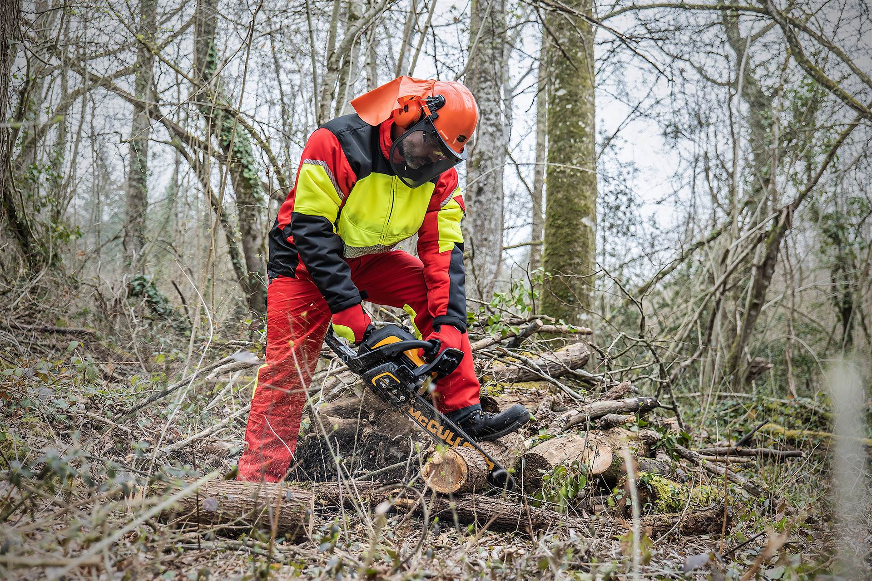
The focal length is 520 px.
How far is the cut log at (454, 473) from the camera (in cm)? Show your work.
Edge pixels: (421, 471), (488, 471)
True span: about 32.8 cm
Apparent span = 488 - 421 = 67 px
Distance = focal length * true span / apparent span = 520 * 32.8 / 67 = 254.6 cm
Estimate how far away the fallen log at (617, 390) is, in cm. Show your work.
Edge pixels: (603, 399), (632, 385)
True span: about 24.2 cm
Apparent span = sqrt((632 - 603)^2 + (399 - 385)^2) = 32 px
Distance = focal length * true span / apparent span = 520 * 24.2 / 32 = 393.2 cm
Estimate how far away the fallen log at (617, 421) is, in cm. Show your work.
Edge pixels: (598, 424), (635, 416)
True span: about 25.5 cm
Apparent span = sqrt((635 - 598)^2 + (424 - 416)^2) = 38 px
Distance = focal length * true span / apparent span = 520 * 25.5 / 38 = 348.9 cm
